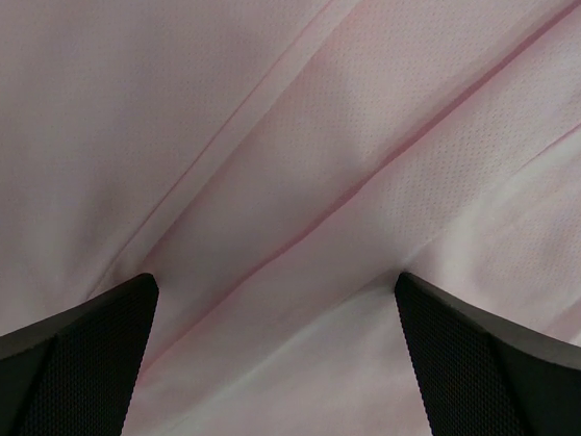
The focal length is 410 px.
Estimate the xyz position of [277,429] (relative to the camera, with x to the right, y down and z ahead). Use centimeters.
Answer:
(-0.6, 9.7, 18.3)

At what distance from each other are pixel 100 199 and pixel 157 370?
79 millimetres

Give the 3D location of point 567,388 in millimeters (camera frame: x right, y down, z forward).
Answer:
(42, 26, 61)

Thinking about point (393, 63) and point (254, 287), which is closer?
point (393, 63)

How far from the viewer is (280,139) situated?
0.12 metres

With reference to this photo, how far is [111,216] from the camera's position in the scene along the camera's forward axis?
13.2cm

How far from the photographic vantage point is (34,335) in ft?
0.28

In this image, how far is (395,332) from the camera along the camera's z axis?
0.15 m

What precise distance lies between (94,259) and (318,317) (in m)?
0.08

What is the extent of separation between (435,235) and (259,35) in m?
0.08

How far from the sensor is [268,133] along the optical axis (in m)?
0.12

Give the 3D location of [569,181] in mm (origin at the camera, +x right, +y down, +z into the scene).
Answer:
(85, -11, 126)

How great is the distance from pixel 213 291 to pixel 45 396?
2.89 inches

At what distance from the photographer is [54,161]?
12.4 centimetres

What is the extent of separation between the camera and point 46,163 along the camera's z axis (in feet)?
0.41

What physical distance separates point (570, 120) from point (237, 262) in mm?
109

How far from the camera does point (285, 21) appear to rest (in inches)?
4.16

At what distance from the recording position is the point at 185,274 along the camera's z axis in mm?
143

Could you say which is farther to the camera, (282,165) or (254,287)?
(254,287)

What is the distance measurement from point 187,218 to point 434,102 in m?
0.08
